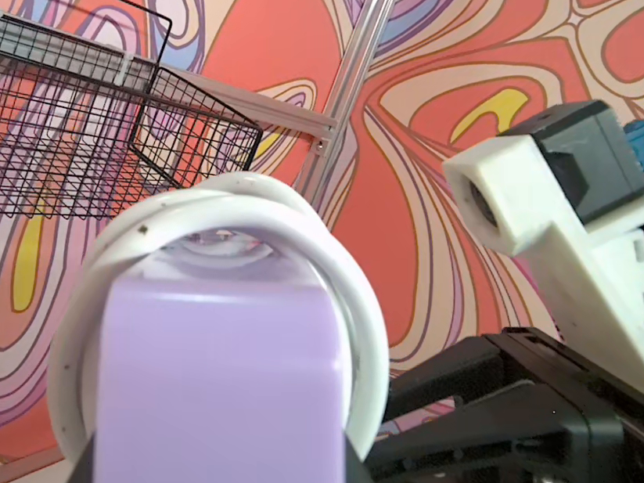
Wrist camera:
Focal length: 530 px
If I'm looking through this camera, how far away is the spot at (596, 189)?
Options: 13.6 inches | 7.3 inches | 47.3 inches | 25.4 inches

7.3 inches

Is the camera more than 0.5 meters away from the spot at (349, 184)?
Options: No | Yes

Yes

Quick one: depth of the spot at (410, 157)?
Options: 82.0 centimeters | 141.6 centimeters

82.0 centimeters

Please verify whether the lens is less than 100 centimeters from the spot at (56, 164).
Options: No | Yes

Yes

